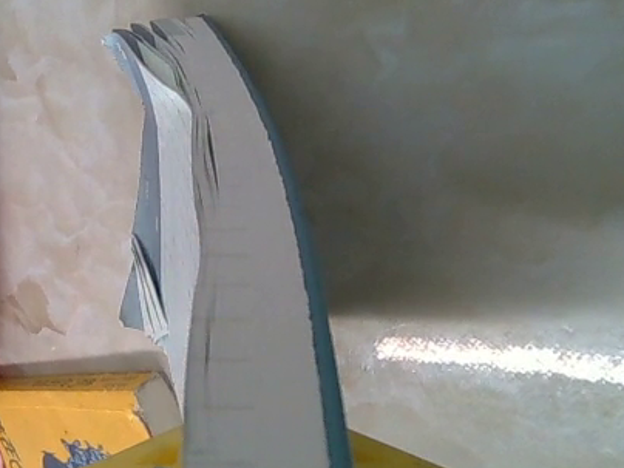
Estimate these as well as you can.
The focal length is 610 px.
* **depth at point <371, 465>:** 3 in
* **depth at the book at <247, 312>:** 3 in
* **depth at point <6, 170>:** 9 in
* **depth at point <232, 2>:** 6 in
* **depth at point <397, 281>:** 6 in
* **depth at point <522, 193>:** 5 in
